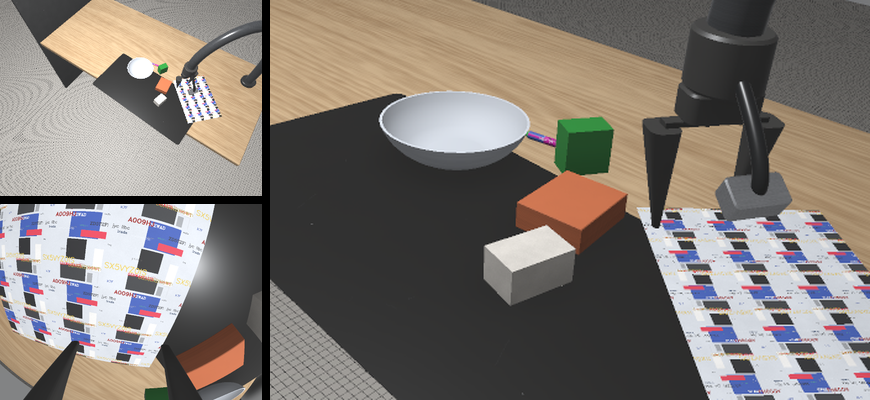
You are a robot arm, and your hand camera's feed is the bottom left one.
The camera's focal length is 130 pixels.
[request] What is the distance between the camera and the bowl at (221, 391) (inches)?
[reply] approx. 6 in
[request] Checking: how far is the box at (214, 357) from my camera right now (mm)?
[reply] approx. 103 mm
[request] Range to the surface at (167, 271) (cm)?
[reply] approx. 9 cm
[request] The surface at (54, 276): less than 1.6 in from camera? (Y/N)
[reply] N
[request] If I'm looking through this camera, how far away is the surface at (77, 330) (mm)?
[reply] approx. 122 mm
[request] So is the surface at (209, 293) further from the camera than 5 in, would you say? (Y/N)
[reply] N
